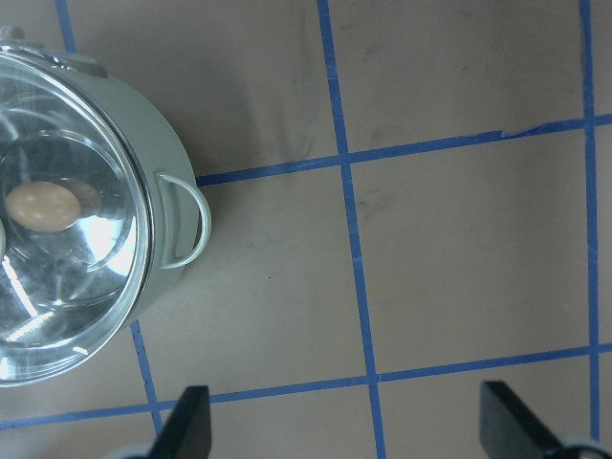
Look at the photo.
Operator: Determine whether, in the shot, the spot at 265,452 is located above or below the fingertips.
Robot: The spot at 265,452 appears below the fingertips in the shot.
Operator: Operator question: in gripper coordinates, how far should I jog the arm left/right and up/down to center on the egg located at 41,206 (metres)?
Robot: To center the egg located at 41,206 on the tool axis, the gripper moves 0.237 m left and 0.058 m up.
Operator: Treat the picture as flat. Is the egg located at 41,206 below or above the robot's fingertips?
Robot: In the picture, the egg located at 41,206 is above the robot's fingertips.
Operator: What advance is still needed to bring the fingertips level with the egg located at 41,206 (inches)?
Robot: To be level with the egg located at 41,206, the gripper must still advance 8.6 in.
